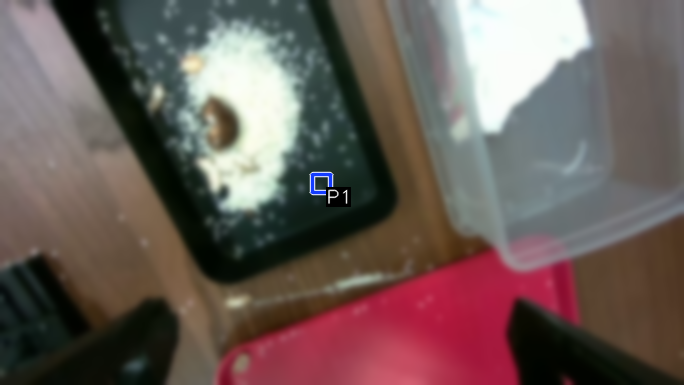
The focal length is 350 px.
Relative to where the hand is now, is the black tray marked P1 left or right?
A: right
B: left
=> B
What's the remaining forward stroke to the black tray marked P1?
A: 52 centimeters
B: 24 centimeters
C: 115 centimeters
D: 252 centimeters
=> B
